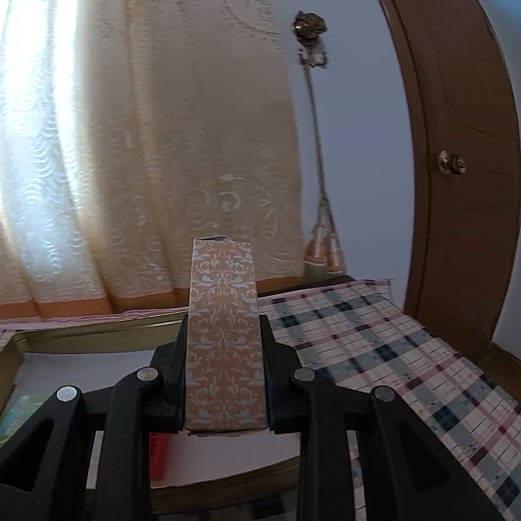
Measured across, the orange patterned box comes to 1.0 inches.
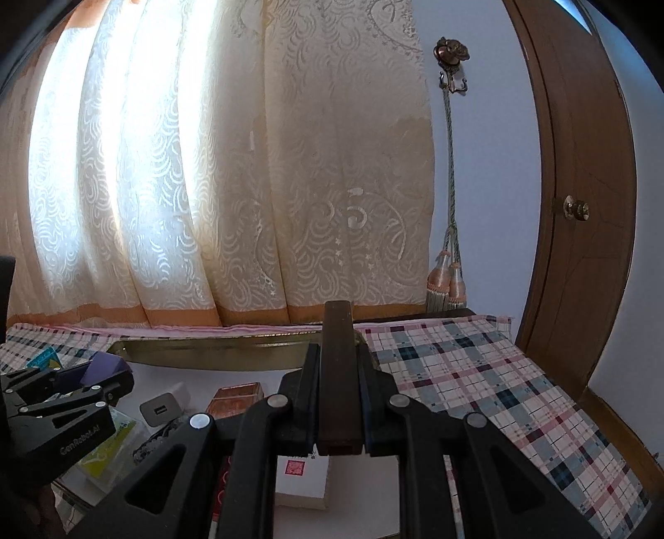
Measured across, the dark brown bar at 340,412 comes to 0.6 inches.
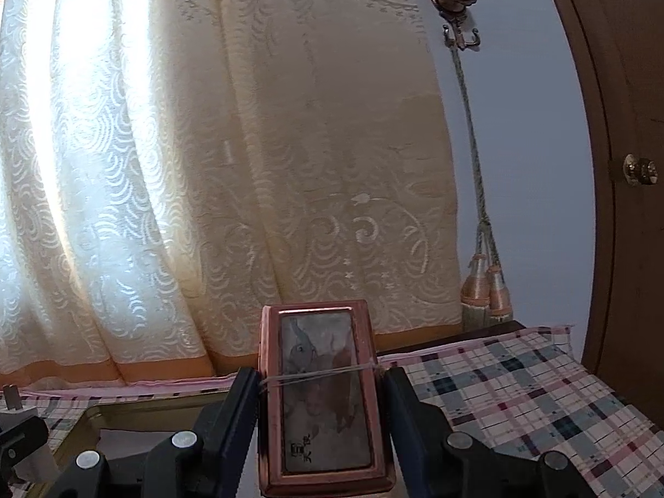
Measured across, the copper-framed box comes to 1.6 inches.
